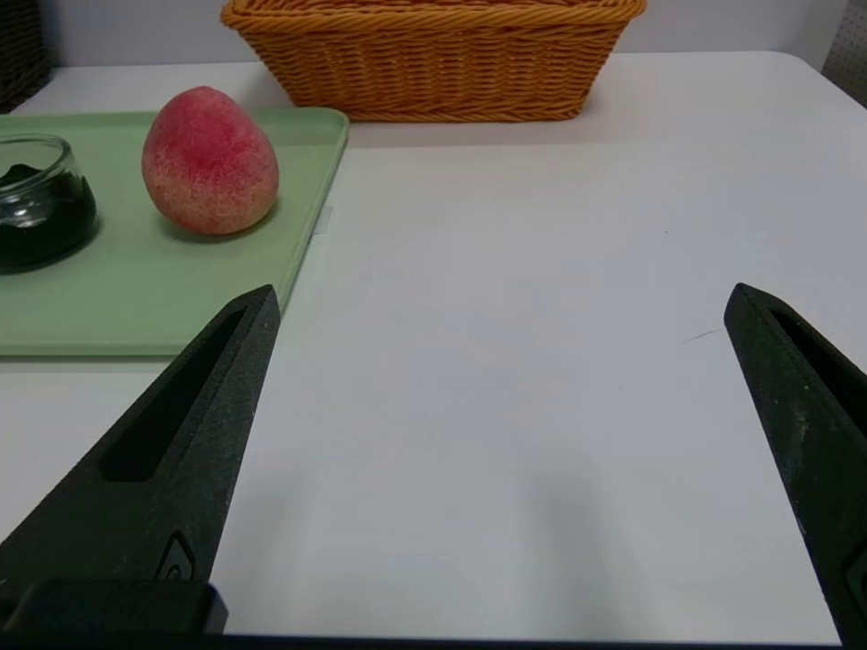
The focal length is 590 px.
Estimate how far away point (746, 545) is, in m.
0.194
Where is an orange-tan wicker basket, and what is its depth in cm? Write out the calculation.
Location: (386, 60)
Endpoints: (263, 60), (604, 60)
Apparent span = 604 - 263 = 341 px
Real span ~ 24.2 cm
Depth = focal length * real span / apparent span = 590 * 24.2 / 341 = 41.9 cm
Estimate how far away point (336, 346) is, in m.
0.274
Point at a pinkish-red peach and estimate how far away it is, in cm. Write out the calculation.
Location: (210, 170)
Endpoints: (162, 213), (253, 122)
Apparent span = sqrt((253 - 162)**2 + (213 - 122)**2) = 129 px
Real span ~ 7.0 cm
Depth = focal length * real span / apparent span = 590 * 7.0 / 129 = 32.0 cm
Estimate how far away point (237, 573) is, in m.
0.192
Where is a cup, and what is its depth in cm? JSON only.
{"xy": [1, 192], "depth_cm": 28.8}
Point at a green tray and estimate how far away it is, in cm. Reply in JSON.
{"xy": [122, 301], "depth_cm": 30.1}
